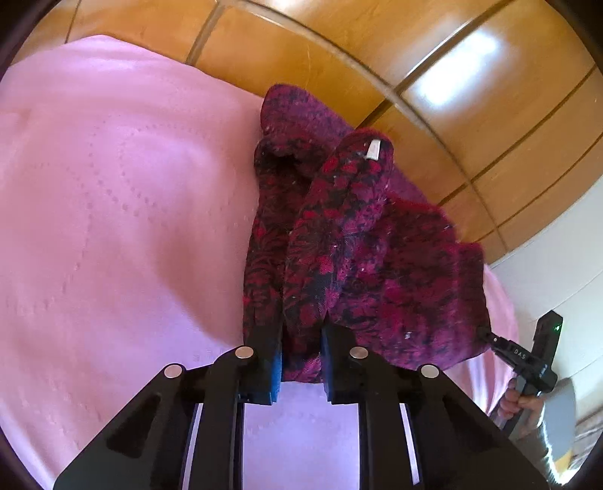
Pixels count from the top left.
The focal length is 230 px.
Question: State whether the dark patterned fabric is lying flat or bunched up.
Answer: The dark patterned fabric is bunched up.

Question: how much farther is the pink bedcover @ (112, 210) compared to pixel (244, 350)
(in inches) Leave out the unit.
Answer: 1.8

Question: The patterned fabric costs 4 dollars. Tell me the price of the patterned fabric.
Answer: The patterned fabric costs 4 dollars.

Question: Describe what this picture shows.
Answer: A black gripper is at a dark, red-patterned piece of fabric over a pink cloth surface, with another black gripper device held by a hand at the right and shiny brown tiles behind.

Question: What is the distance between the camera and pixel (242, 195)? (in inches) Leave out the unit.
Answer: 8.0

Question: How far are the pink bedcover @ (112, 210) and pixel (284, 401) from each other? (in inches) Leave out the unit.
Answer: 7.0

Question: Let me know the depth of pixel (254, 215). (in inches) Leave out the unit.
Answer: 7.8

